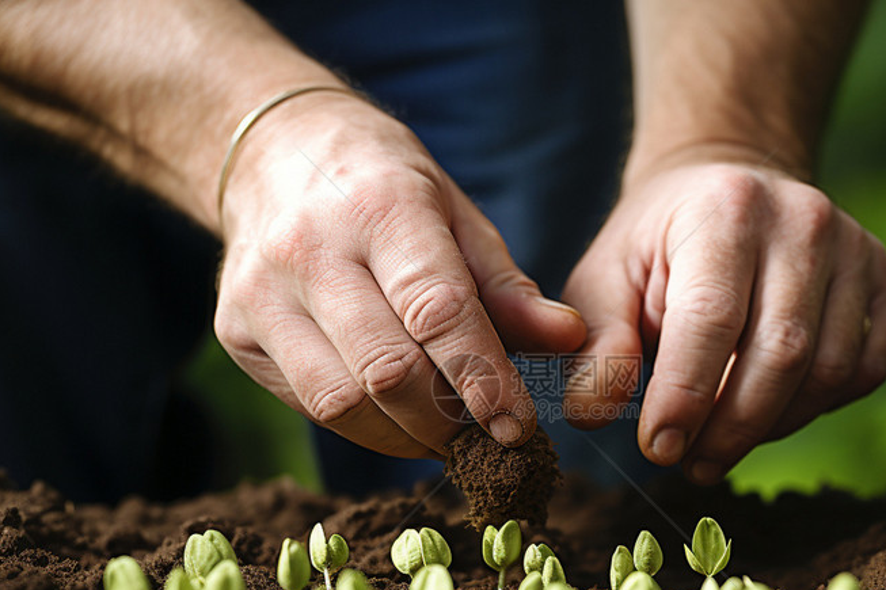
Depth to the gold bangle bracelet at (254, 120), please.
About 499 millimetres
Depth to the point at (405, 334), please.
About 442 millimetres
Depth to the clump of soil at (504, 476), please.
About 453 millimetres
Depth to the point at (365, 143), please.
About 462 millimetres
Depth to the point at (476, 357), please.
About 441 millimetres
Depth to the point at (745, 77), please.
About 637 millimetres
